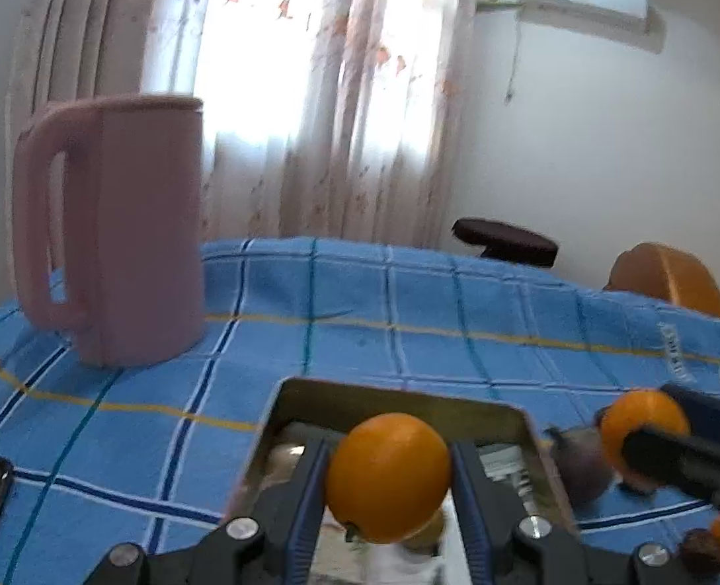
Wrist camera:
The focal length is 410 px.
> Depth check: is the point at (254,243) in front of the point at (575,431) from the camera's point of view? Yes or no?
no
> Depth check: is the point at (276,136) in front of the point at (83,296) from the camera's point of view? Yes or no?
no
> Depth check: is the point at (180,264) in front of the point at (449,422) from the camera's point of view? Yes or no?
no
